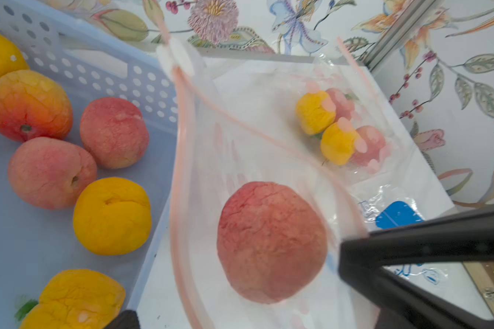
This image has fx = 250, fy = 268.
1. If I rotate the picture 270 degrees clockwise, is the gripper above or below the round red peach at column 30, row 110?
Above
2. Which side should I shove the round red peach from, right or left, so it slides out of the frame across the more distant side edge?
Left
